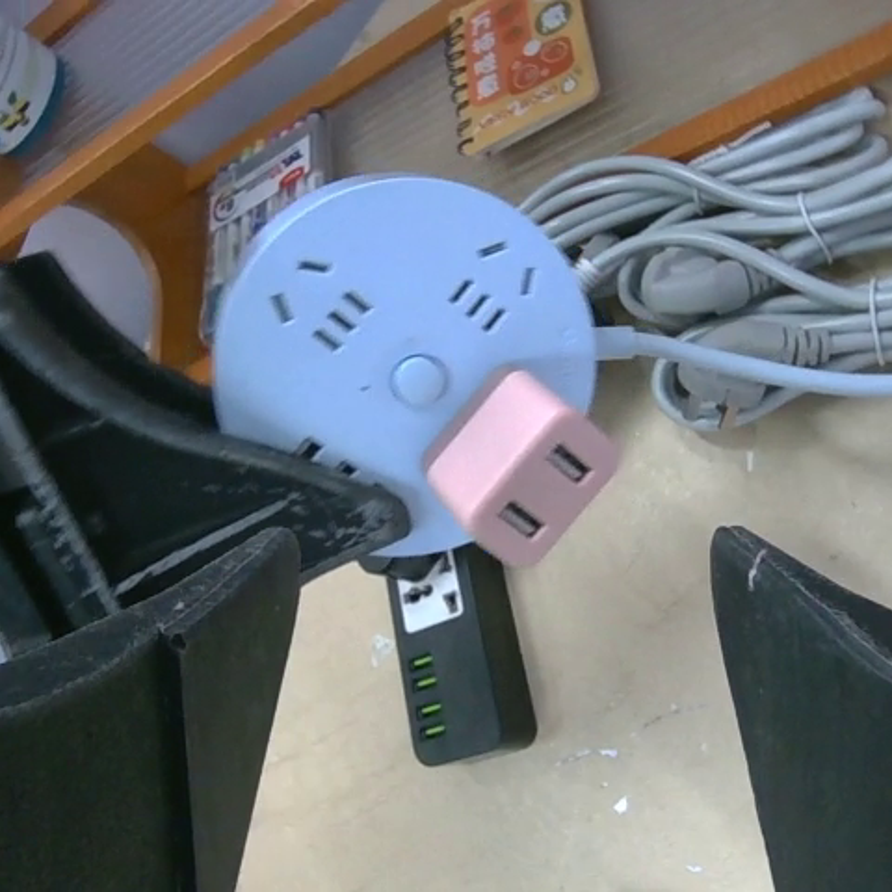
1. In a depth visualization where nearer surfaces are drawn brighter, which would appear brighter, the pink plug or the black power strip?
the pink plug
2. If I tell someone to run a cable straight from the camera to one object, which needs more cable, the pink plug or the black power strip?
the black power strip
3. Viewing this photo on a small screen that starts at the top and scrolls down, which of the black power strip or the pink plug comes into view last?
the black power strip
